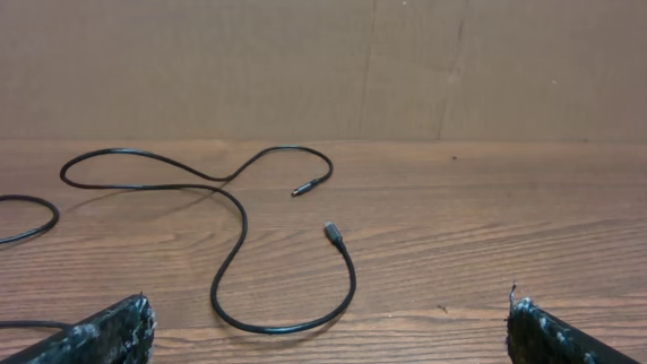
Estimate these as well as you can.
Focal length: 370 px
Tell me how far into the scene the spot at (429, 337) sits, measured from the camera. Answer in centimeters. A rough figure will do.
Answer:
29 cm
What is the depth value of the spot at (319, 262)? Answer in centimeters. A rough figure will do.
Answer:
36 cm
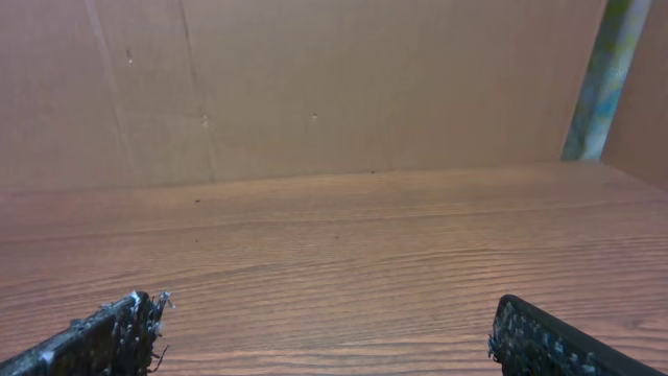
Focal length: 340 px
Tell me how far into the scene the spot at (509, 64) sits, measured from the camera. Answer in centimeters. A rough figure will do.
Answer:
58 cm
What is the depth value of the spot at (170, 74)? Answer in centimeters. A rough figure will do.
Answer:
55 cm
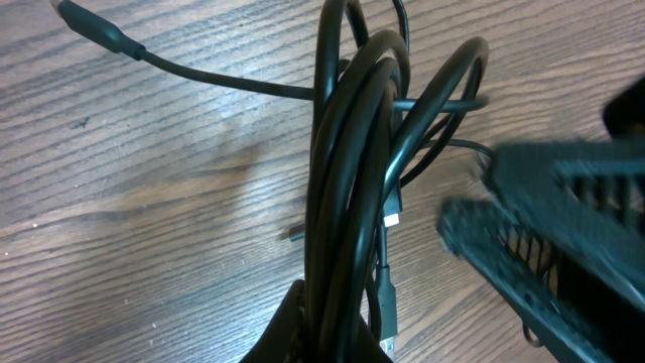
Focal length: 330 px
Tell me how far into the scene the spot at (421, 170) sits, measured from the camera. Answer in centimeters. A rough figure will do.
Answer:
25 cm
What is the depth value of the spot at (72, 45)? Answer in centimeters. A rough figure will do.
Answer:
18 cm
